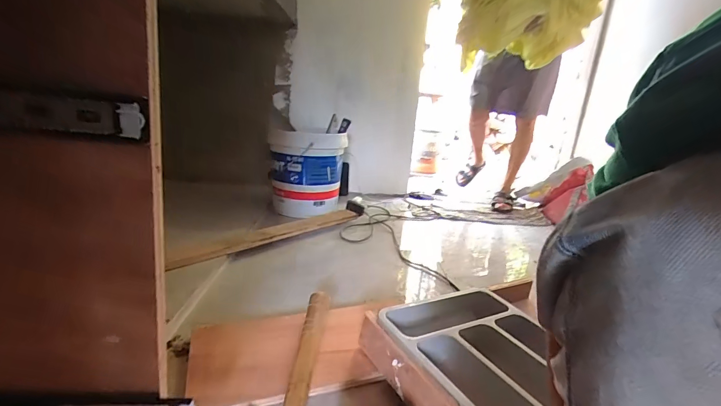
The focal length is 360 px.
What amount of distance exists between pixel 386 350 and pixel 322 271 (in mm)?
411

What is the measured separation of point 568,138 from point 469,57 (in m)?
0.852

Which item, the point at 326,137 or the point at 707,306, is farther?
the point at 326,137

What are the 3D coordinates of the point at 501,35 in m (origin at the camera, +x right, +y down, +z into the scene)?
(0.437, -0.519, 1.113)

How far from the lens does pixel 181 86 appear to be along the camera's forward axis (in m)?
1.501

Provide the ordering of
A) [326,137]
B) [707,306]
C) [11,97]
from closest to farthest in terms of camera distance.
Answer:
[707,306], [11,97], [326,137]

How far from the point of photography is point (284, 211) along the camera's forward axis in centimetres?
142.1

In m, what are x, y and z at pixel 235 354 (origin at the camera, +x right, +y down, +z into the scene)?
(-0.211, 0.255, 0.605)

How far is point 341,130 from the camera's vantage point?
1382 millimetres

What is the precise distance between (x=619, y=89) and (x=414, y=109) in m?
0.886

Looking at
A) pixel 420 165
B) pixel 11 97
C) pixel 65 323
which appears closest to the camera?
pixel 11 97

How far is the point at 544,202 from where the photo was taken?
169.4 centimetres

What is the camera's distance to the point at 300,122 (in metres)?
1.551

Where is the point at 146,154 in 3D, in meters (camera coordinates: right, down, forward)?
(-0.203, -0.046, 0.341)

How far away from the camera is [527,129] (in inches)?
63.00

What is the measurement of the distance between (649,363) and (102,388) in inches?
20.02

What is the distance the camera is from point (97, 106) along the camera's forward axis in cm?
31.7

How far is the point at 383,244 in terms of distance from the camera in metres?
1.178

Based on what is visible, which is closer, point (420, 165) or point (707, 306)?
point (707, 306)

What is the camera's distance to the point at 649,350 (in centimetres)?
11.5

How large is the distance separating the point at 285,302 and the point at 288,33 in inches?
46.27

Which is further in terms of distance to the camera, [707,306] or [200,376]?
[200,376]

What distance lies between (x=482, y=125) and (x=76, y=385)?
5.279 feet
